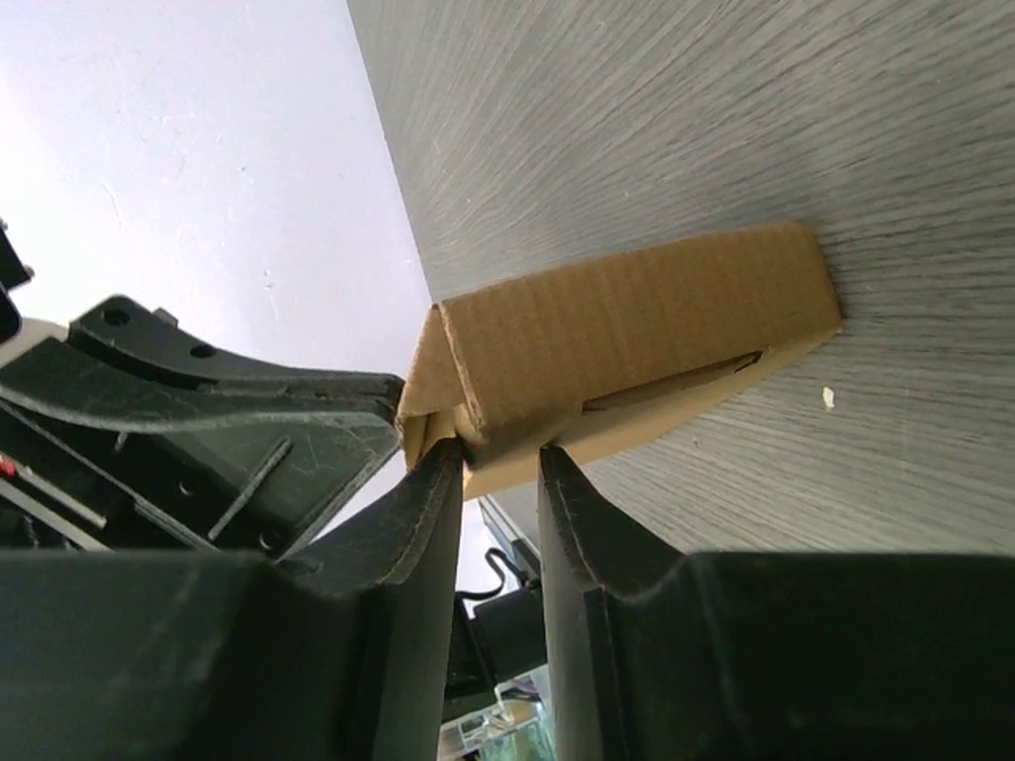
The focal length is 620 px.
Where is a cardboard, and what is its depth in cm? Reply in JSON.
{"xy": [593, 355], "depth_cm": 11.3}
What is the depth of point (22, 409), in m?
0.177
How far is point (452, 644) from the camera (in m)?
0.472
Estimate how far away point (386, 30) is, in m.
0.418
